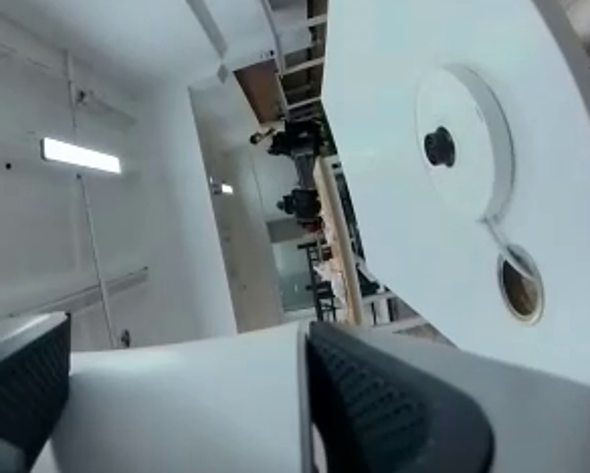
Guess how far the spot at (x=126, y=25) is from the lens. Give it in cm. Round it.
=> Around 235cm.
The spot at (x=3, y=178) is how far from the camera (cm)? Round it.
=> Depth: 182cm.
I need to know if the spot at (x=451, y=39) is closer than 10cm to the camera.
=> No.
